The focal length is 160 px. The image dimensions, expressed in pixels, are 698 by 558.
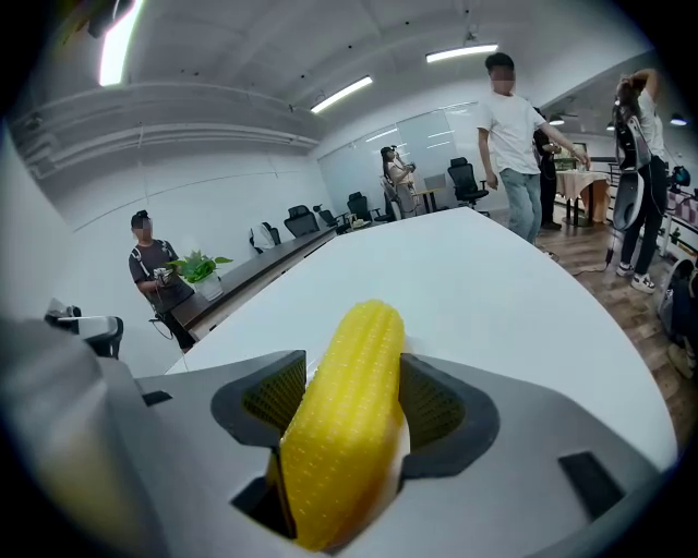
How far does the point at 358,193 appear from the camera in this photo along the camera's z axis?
412.7 cm

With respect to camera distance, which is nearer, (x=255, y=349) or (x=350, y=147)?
(x=255, y=349)

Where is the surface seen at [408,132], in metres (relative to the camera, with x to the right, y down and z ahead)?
(1.324, -3.223, 2.982)

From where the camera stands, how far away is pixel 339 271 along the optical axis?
0.388m

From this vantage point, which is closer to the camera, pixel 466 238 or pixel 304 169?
pixel 466 238

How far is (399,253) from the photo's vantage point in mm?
373

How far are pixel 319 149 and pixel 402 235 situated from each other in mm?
5092

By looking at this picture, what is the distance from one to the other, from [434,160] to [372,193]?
1.712m

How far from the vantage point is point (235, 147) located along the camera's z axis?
243.7cm

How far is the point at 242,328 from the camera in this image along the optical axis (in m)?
0.278

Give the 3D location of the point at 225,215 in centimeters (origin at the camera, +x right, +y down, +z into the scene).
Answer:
(-215.2, -100.3, 236.5)

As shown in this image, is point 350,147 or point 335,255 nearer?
point 335,255

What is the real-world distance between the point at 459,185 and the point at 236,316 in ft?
12.676

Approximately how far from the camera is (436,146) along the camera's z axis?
113.42 inches

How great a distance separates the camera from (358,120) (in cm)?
326.1

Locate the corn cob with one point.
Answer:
[340, 447]

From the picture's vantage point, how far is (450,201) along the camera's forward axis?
3278 millimetres

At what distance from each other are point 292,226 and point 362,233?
6.272 feet
